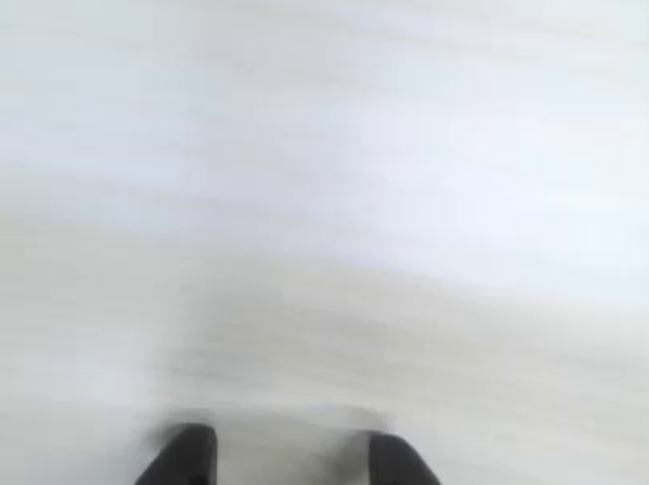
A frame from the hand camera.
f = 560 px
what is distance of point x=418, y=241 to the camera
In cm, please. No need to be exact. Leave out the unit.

13

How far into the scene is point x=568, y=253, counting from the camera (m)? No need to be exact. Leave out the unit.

0.13

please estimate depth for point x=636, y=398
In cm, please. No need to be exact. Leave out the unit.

13

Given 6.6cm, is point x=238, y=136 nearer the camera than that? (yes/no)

no

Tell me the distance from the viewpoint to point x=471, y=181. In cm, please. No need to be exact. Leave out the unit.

13

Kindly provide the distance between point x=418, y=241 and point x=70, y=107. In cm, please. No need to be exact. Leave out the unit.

8

